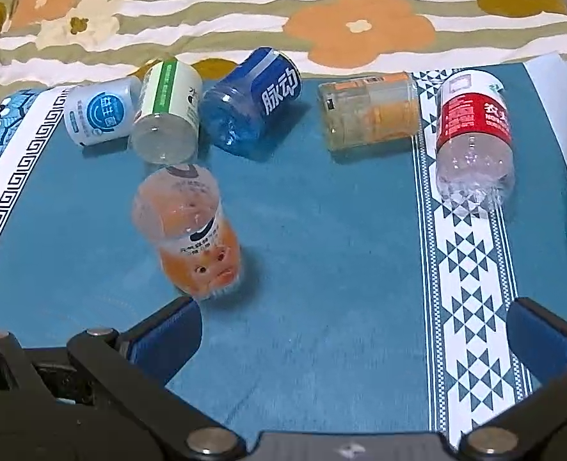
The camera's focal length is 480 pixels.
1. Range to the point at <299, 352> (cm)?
roughly 31.8 cm
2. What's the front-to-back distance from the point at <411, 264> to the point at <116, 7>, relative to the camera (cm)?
roughly 68.3 cm
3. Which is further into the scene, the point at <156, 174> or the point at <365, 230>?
the point at <365, 230>
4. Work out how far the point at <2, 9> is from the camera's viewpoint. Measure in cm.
roughly 110.6 cm
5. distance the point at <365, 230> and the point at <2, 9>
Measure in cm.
roughly 132.0 cm
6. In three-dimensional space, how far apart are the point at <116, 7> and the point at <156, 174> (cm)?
roughly 94.4 cm
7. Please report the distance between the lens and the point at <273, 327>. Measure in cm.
roughly 33.1 cm
